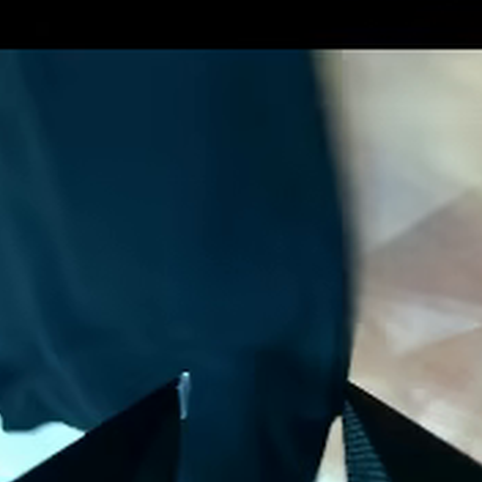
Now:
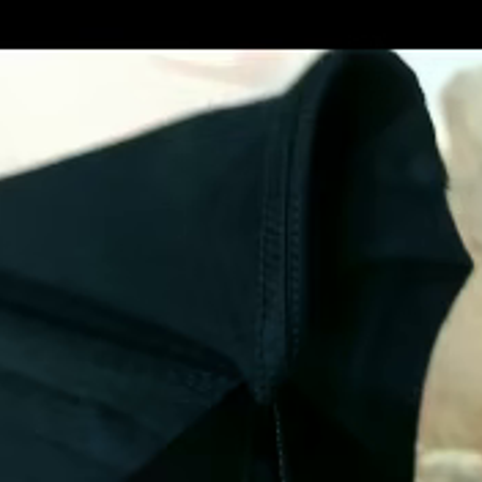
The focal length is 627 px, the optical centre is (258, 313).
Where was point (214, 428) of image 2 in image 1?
on the gripper
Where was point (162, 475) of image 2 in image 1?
on the gripper
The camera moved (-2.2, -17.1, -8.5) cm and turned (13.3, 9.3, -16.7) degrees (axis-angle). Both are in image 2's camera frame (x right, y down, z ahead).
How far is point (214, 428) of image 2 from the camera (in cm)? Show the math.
In image 1: it moves with the camera, so can't triangulate
Estimated depth ≈ 15.7 cm
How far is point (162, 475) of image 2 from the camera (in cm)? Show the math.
In image 1: it moves with the camera, so can't triangulate
Estimated depth ≈ 13.3 cm
